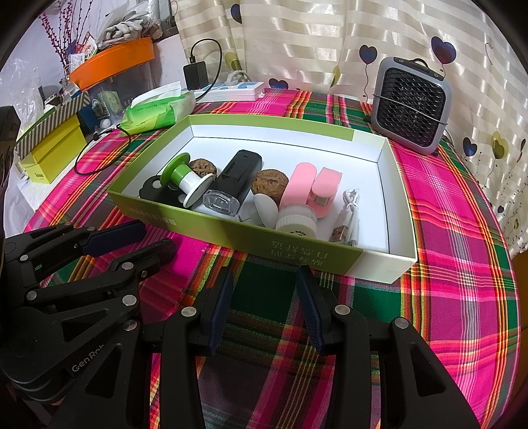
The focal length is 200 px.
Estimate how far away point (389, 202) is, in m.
0.151
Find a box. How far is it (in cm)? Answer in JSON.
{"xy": [371, 259], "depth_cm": 10.2}
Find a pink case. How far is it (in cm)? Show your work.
Location: (297, 189)
Endpoints: (287, 183), (310, 191)
Size in pixels = sqrt((310 - 287)^2 + (191 - 183)^2) = 24 px
Real size ≈ 1.8 cm
Depth = focal length * real size / size in pixels = 200 * 1.8 / 24 = 15.0 cm
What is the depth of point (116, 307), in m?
0.065
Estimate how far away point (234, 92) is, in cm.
34.1
